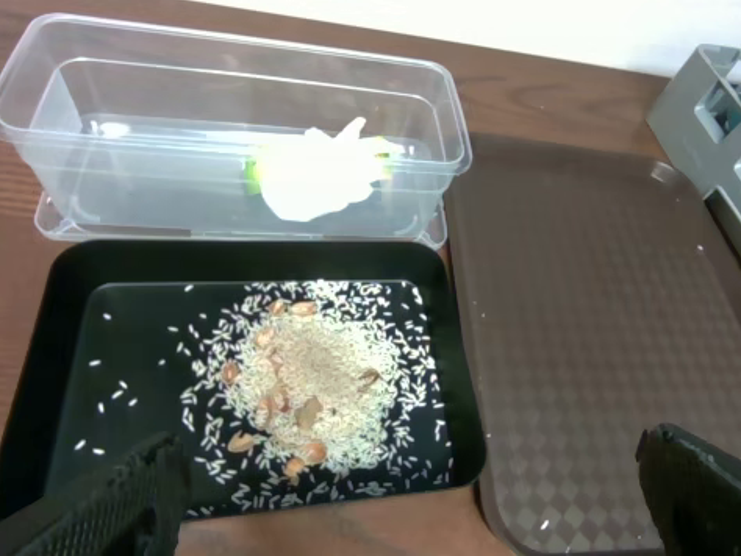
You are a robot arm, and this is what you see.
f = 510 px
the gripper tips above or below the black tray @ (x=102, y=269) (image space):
below
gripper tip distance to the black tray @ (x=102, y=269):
344 mm
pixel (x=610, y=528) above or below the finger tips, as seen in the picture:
below
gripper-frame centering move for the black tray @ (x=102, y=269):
219 mm to the left and 81 mm down
